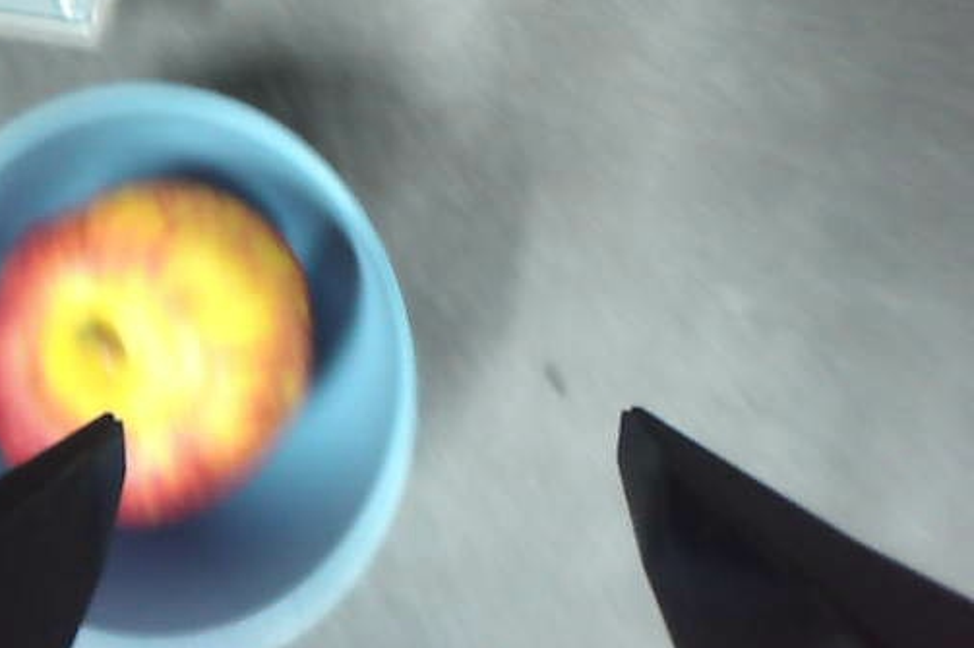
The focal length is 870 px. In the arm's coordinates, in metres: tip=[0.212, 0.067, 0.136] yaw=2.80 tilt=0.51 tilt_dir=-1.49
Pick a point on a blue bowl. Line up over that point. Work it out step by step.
Blue bowl: at (202, 594)
Going straight down, the gripper lands at: (465, 375)
Gap right in the image ≈ -0.054 m
Gap up in the image ≈ -0.046 m
Image right, in the arm's axes = (cos(yaw), sin(yaw)) = (cos(2.80), sin(2.80)) = (-0.942, 0.335)
Image up, in the arm's axes = (-sin(yaw), cos(yaw)) = (-0.335, -0.942)
Move = gap right × image right + gap up × image up = -0.054 × (-0.942, 0.335) + (-0.046) × (-0.335, -0.942) = (0.066, 0.025) m
New position = tip + move = (0.212, 0.067) + (0.066, 0.025) = (0.278, 0.092) m
Length of the move = √(0.066² + 0.025²) = 0.071 m
Lined up before moving (within 0.02 m)? 0.071 ≥ 0.02, so no
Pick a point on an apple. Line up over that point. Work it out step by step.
Apple: at (153, 308)
Going straight down, the gripper lands at: (465, 375)
Gap right in the image ≈ -0.057 m
Gap up in the image ≈ 0.018 m
Image right, in the arm's axes = (cos(yaw), sin(yaw)) = (cos(2.80), sin(2.80)) = (-0.942, 0.335)
Image up, in the arm's axes = (-sin(yaw), cos(yaw)) = (-0.335, -0.942)
Move = gap right × image right + gap up × image up = -0.057 × (-0.942, 0.335) + 0.018 × (-0.335, -0.942) = (0.048, -0.036) m
New position = tip + move = (0.212, 0.067) + (0.048, -0.036) = (0.260, 0.031) m
Length of the move = √(0.048² + (-0.036)²) = 0.060 m
Lined up before moving (within 0.02 m)? 0.060 ≥ 0.02, so no
